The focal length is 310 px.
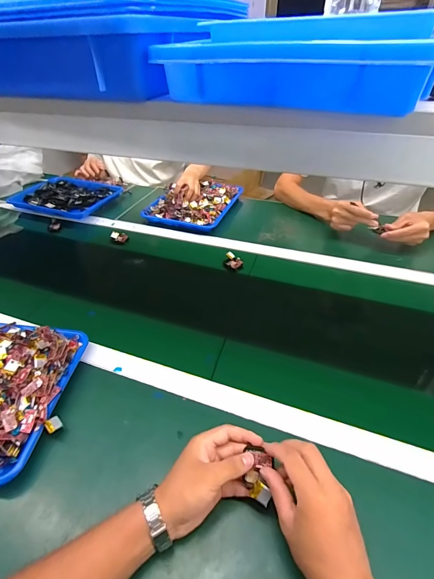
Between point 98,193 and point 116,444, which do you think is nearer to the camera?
point 116,444

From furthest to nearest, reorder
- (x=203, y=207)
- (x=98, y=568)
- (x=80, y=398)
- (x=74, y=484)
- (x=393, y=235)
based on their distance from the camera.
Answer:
(x=203, y=207), (x=393, y=235), (x=80, y=398), (x=74, y=484), (x=98, y=568)

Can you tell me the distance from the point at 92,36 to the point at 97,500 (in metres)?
0.506

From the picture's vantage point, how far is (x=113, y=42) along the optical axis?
23.9 centimetres

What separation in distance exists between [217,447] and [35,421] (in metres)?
0.259

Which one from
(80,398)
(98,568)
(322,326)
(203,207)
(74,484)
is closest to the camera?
(98,568)

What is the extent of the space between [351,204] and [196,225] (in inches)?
15.95

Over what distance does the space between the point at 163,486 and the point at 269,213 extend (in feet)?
2.700

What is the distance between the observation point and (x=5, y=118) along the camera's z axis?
319 millimetres

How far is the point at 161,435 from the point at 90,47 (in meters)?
0.468

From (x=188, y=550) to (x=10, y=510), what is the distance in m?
0.229

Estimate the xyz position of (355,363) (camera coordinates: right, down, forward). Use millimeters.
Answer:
(519, 273, 1254)

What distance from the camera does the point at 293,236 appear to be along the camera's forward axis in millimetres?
901

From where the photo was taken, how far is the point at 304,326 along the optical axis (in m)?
1.355

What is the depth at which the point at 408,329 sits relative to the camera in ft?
3.672

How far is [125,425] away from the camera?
47.0 centimetres

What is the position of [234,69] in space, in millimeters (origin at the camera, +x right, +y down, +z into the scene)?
(13, -173, 233)

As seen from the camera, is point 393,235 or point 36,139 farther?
point 393,235

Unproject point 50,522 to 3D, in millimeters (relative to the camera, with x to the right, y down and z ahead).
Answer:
(-200, 275, 385)

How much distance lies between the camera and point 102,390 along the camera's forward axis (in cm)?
50.4

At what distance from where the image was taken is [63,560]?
318 mm

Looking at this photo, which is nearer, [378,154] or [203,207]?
[378,154]

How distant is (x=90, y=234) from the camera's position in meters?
0.879
